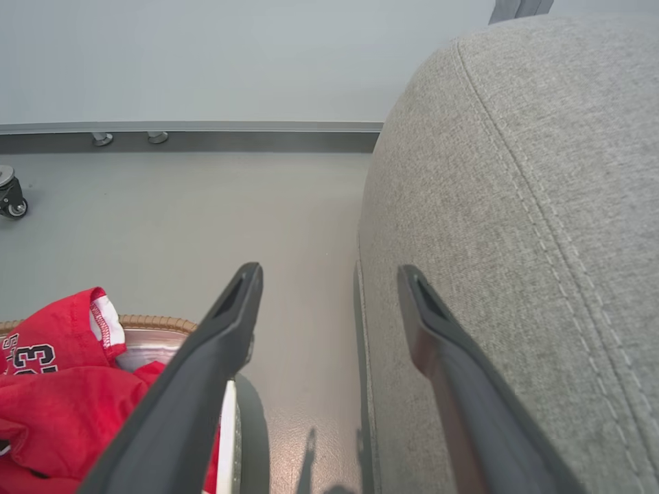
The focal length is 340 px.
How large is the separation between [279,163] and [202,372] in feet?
1.904

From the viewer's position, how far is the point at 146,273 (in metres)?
0.474

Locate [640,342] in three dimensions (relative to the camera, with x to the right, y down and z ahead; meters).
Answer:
(0.095, 0.029, 0.102)

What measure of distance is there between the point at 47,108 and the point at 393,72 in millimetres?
566

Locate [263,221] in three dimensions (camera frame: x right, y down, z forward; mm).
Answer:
(-106, -40, 536)

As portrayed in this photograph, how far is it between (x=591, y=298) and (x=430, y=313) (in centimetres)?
6.9

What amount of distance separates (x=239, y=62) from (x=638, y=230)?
51.4cm

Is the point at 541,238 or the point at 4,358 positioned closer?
the point at 541,238

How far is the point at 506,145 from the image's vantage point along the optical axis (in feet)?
0.531

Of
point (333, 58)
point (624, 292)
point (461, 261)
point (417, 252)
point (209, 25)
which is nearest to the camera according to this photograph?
point (624, 292)

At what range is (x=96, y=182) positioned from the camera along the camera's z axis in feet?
1.884

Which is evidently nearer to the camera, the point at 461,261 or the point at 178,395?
the point at 178,395

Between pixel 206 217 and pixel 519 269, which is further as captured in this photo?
pixel 206 217

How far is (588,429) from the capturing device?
0.101 m

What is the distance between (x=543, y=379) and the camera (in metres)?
0.114

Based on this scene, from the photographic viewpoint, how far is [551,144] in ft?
0.491

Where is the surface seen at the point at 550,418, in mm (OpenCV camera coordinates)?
(71, 55, 109)

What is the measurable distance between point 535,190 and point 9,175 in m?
0.674

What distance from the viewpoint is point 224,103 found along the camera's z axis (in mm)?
535

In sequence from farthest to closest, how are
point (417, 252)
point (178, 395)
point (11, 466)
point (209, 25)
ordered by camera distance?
point (209, 25), point (11, 466), point (417, 252), point (178, 395)

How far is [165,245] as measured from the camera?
0.503m

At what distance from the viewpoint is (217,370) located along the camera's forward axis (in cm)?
7.4

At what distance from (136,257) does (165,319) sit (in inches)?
10.06
